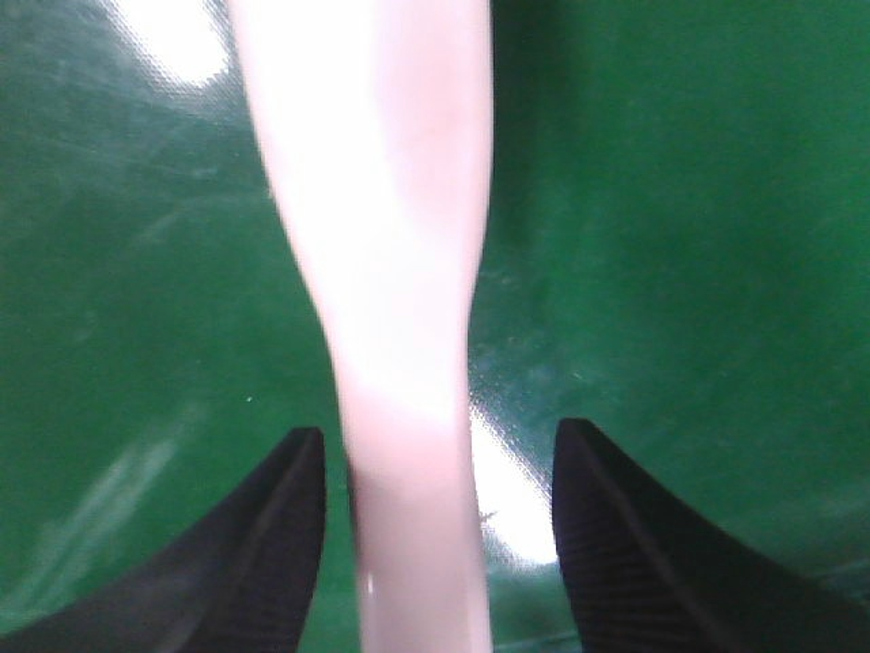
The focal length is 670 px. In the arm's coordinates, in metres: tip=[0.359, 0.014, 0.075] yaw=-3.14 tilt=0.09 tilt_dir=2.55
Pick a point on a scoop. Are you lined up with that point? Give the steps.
Scoop: pixel (370, 91)
Spot straight below the gripper: (436, 472)
Error right in the image ≈ -0.012 m
Error up in the image ≈ 0.065 m
Image right, in the arm's axes = (cos(yaw), sin(yaw)) = (cos(-3.14), sin(-3.14)) = (-1.000, -0.002)
Image up, in the arm's axes = (-sin(yaw), cos(yaw)) = (0.002, -1.000)
Move = error right × image right + error up × image up = -0.012 × (-1.000, -0.002) + 0.065 × (0.002, -1.000) = (0.012, -0.065) m
New position = tip + move = (0.359, 0.014) + (0.012, -0.065) = (0.371, -0.051) m
Distance to move = √(0.012² + (-0.065)²) = 0.066 m
Lined up (within 0.02 m)? 0.066 ≥ 0.02, so no
